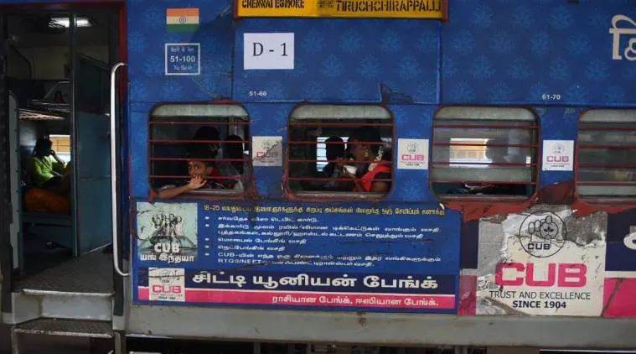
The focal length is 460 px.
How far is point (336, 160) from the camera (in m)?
3.17
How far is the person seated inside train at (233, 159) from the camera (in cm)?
321.1
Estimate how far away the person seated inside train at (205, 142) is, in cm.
319.9
